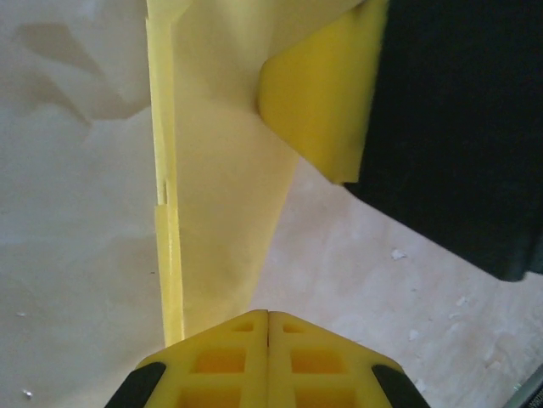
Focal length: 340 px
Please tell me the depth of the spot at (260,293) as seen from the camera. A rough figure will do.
112 millimeters
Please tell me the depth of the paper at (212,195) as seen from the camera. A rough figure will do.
94 millimeters
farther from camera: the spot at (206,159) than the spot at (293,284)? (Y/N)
N
